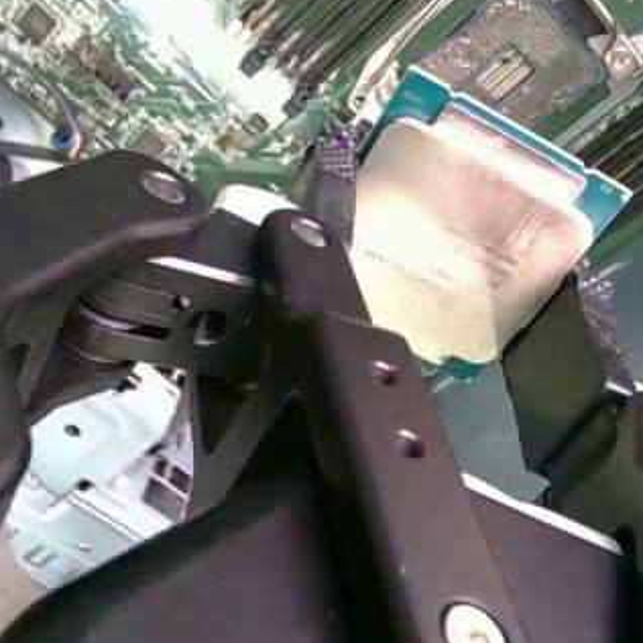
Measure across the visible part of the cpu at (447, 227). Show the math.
True span ≈ 4.3 cm
Endpoints: (356, 172), (553, 291)
Span in pixels = √((553 − 356)² + (291 − 172)²) = 230 px
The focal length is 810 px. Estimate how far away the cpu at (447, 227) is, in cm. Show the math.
Depth = focal length × true span / span in pixels = 810 × 4.3 / 230 = 15.1 cm
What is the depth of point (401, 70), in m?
0.299
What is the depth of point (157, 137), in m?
0.319
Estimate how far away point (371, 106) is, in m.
0.306
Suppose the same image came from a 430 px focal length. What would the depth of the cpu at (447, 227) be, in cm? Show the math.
Depth = focal length × true span / span in pixels = 430 × 4.3 / 230 = 8.0 cm
